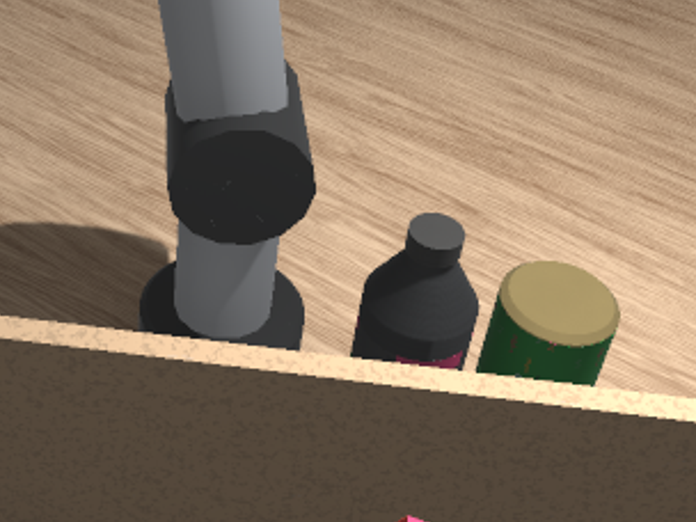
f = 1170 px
Q1. please estimate depth for the surface at <248, 342>
[a] 0.723 meters
[b] 1.502 meters
[c] 0.167 meters
[d] 0.348 meters
A1. [a]

Q2. From where this photo was taken, how far away is the surface at <172, 58>?
[a] 0.599 meters
[b] 0.988 meters
A2. [a]

Q3. Tell me how far it is between the surface at <536, 26> and the surface at <307, 26>.
[a] 0.222 meters
[b] 0.445 meters
A3. [a]

Q4. Can you tell how far the surface at <307, 26> is from the camera?
[a] 1.077 meters
[b] 2.163 meters
A4. [a]

Q5. What's the range from the camera to the surface at <513, 42>?
[a] 0.652 meters
[b] 3.128 meters
[c] 1.855 meters
[d] 1.100 meters
A5. [d]

Q6. Determine whether the surface at <234, 145> or the surface at <536, 26> is closer to the camera.
[a] the surface at <234, 145>
[b] the surface at <536, 26>
A6. [a]

Q7. Not the pixel distance, the real one: how far is the surface at <234, 145> from the surface at <248, 342>?
[a] 0.161 meters
[b] 0.351 meters
A7. [a]

Q8. How much is the distance from the surface at <513, 42> to the surface at <46, 413>?
[a] 3.108 meters
[b] 0.320 meters
[c] 0.683 meters
[d] 1.458 meters
A8. [c]

